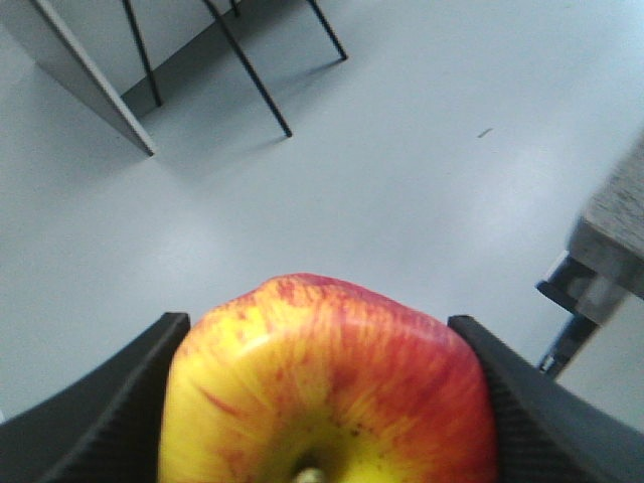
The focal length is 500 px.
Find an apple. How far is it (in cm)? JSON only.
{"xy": [312, 379], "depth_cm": 8.5}
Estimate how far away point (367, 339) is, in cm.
8.5
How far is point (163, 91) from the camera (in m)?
1.73
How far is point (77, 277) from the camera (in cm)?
139.1
